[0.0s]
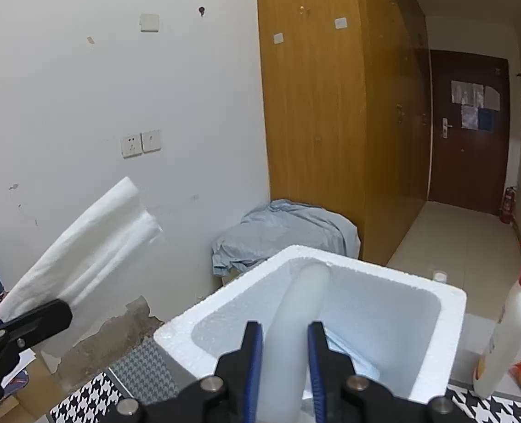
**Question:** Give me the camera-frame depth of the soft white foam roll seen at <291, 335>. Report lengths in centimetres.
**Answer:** Around 11.9 cm

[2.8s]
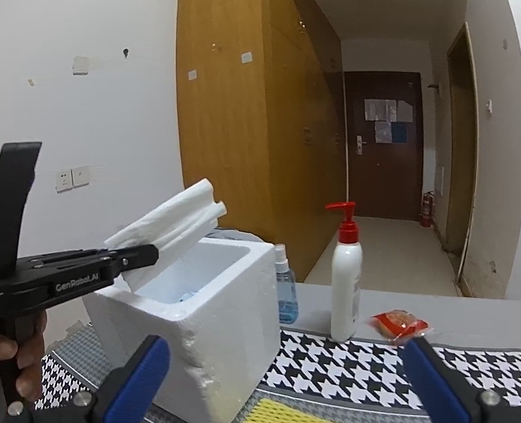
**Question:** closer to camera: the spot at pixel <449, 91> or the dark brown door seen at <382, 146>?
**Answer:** The spot at pixel <449, 91>

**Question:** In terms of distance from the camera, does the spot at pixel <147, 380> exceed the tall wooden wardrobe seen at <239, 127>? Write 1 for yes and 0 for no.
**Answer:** 0

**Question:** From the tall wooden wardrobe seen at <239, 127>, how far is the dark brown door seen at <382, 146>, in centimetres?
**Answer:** Around 264.8 cm

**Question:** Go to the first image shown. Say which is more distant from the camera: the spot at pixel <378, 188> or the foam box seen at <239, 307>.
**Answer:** The spot at pixel <378, 188>

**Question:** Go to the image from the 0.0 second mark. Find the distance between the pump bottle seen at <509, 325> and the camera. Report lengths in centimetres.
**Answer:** Around 17.8 cm

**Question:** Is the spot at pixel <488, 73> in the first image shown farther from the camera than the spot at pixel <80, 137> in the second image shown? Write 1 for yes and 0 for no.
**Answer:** 1

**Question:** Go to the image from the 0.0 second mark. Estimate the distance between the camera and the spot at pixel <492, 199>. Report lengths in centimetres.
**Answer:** Around 265.6 cm

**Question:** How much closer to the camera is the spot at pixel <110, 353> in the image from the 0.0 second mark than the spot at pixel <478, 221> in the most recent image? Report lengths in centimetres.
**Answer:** 50.4 cm

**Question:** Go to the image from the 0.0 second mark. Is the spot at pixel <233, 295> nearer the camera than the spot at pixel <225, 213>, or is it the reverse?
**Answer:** The spot at pixel <233, 295>

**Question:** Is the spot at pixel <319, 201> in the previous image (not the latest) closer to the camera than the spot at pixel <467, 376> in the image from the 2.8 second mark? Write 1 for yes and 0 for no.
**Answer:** 0

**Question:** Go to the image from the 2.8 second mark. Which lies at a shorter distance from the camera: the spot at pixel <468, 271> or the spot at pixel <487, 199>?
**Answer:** The spot at pixel <487, 199>

